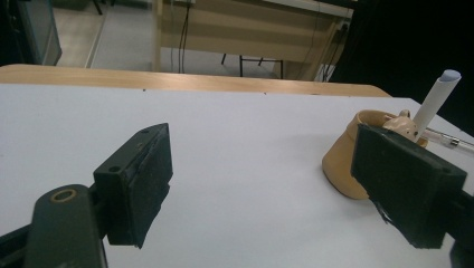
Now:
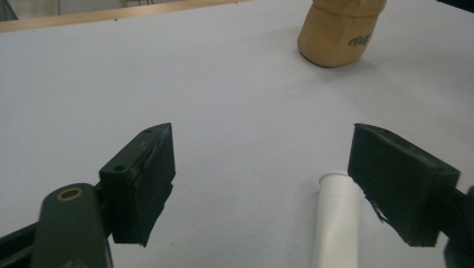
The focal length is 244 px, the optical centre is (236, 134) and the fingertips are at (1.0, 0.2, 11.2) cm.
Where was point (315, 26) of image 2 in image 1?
[346, 156]
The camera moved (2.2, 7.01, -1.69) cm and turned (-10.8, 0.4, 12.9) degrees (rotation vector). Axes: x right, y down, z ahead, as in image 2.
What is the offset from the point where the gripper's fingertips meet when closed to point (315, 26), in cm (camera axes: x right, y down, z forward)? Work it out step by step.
Same point in image 1: (346, 156)
Lens distortion: small
With the camera's turn undone = (346, 156) rotated by (10.8, -0.4, -12.9) degrees = (342, 85)
Disparity in y = 85 - 26 = 59 px
Pixels from centre = 85 - 134 = -49 px
Depth = (focal length * move down - pixels from centre * move ahead) / disparity = (244 * 7.01 - (-49) * (-1.69)) / 59 = (1710.44 - 82.81) / 59 = 1627.63 / 59 = 27.6 cm
Right of the camera = (x - centre x) * depth / focal length = (315 - 236) * 27.6 / 244 = 8.9 cm
Down from the camera = (y - centre y) * depth / focal length = (26 - 134) * 27.6 / 244 = -12.2 cm
Offset = (right, down, depth) - fingertips = (8.9, -12.2, 27.6) - (1.0, 0.2, 11.2) = (7.9, -12.4, 16.4) cm
Between the fingers? no
